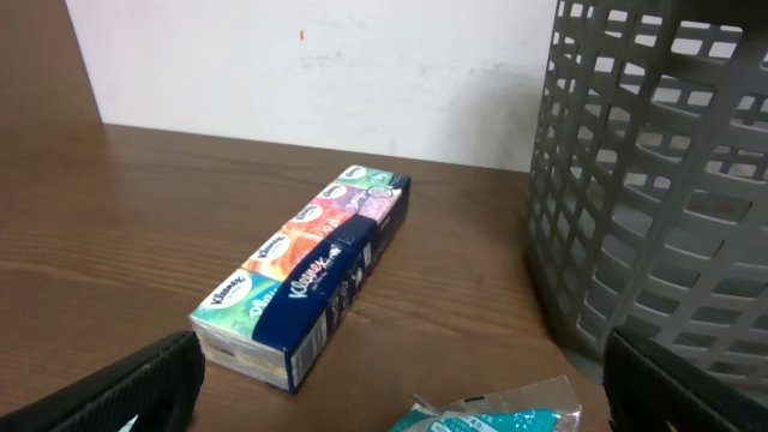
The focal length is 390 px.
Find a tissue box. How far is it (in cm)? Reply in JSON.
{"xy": [268, 317], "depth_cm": 25.2}
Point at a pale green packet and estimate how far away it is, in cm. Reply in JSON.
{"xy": [534, 408], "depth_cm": 18.2}
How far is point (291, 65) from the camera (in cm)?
57.3
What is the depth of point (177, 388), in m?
0.08
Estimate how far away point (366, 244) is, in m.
0.34
